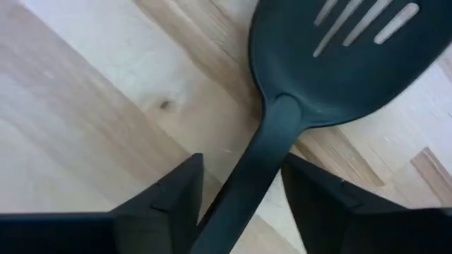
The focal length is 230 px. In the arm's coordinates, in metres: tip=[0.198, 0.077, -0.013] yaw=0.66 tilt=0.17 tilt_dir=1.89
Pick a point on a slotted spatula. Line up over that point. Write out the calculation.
Slotted spatula: at (247, 176)
Where the gripper would land: (247, 164)
Offset right in the image ≈ -0.002 m
Offset up in the image ≈ -0.001 m
Image right, in the arm's axes = (cos(yaw), sin(yaw)) = (cos(0.66), sin(0.66)) = (0.790, 0.613)
Image up, in the arm's axes = (-sin(yaw), cos(yaw)) = (-0.613, 0.790)
Move = offset right × image right + offset up × image up = -0.002 × (0.790, 0.613) + (-0.001) × (-0.613, 0.790) = (-0.001, -0.002) m
Goal = tip + move = (0.198, 0.077) + (-0.001, -0.002) = (0.197, 0.075) m
Length of the move = √((-0.001)² + (-0.002)²) = 0.002 m
Lined up to begin with (within 0.02 m)? 0.002 < 0.02, so yes
